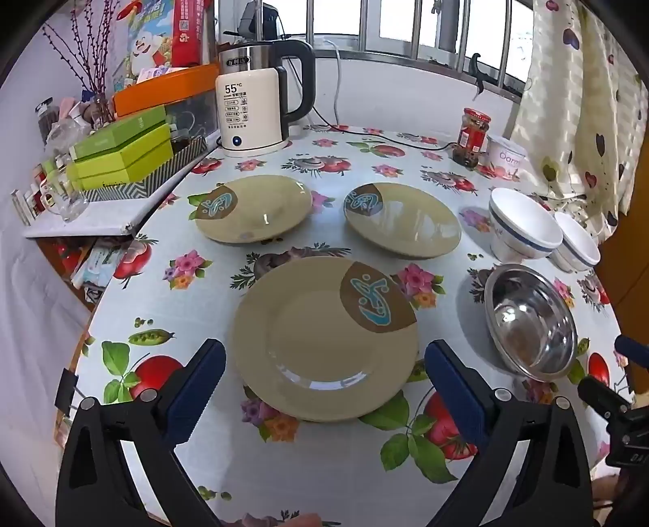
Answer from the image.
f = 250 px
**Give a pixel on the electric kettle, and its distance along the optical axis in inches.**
x=260, y=101, 14.6 in

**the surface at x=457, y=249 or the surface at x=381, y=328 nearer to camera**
surface at x=381, y=328

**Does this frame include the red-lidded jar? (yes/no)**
yes

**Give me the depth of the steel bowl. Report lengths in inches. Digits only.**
7.8

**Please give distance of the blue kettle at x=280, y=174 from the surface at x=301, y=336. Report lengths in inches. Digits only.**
not found

